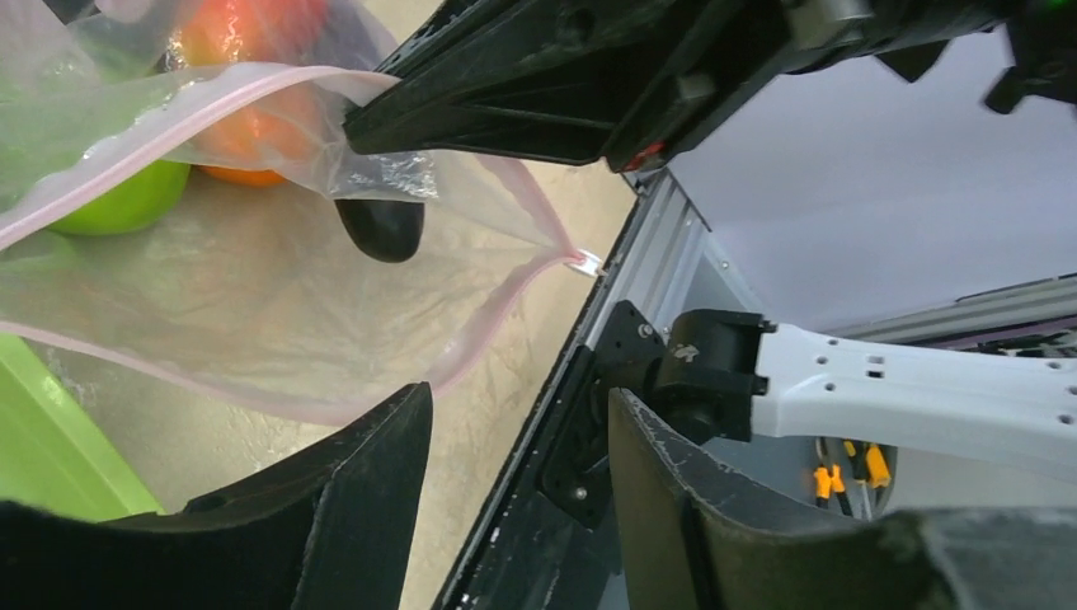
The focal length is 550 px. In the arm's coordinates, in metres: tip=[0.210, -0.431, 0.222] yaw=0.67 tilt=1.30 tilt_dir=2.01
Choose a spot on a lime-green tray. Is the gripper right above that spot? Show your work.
Lime-green tray: pixel (65, 473)
Spot straight below the gripper: (281, 457)
Gap right in the picture ≈ -0.089 m
Gap up in the picture ≈ -0.016 m
Picture right, in the arm's axes = (cos(yaw), sin(yaw)) = (cos(0.67), sin(0.67)) = (0.784, 0.621)
Picture up, in the arm's axes = (-sin(yaw), cos(yaw)) = (-0.621, 0.784)
Move = gap right × picture right + gap up × picture up = -0.089 × (0.784, 0.621) + (-0.016) × (-0.621, 0.784) = (-0.060, -0.068) m
New position = tip + move = (0.210, -0.431) + (-0.060, -0.068) = (0.150, -0.499) m
Distance to move = √((-0.060)² + (-0.068)²) = 0.091 m
Lined up (within 0.02 m)? 0.091 ≥ 0.02, so no
